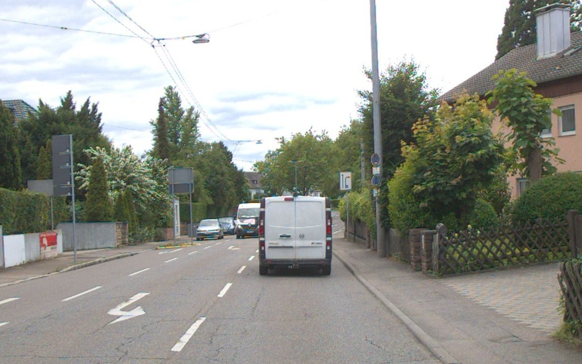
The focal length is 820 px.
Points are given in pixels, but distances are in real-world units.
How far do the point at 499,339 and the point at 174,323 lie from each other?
4.60m

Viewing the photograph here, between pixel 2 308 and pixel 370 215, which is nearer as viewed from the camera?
pixel 2 308

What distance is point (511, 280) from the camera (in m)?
15.5

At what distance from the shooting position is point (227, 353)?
9.03 metres

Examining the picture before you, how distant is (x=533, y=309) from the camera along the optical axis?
11.8m

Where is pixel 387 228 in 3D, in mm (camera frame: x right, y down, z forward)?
(3104, 1412, 26236)

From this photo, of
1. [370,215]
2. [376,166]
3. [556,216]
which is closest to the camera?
[556,216]

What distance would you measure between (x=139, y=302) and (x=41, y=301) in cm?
234

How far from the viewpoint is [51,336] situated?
10.5 meters

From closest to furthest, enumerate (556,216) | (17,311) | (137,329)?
(137,329)
(17,311)
(556,216)

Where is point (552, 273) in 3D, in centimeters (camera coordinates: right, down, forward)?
(510, 170, 1577)

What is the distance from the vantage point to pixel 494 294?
46.1 feet

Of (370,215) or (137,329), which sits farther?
(370,215)

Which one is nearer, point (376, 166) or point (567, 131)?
point (376, 166)

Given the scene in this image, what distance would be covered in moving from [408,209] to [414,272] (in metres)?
2.05

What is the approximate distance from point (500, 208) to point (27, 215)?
17718 mm

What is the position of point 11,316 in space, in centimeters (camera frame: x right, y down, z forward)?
(-445, 204, 1304)

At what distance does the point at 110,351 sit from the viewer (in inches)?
362

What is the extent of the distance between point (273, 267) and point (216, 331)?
9437mm

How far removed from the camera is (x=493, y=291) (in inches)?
566

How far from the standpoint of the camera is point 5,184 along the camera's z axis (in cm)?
2992

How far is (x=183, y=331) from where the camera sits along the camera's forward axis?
10684 millimetres

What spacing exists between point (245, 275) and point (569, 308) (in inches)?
490
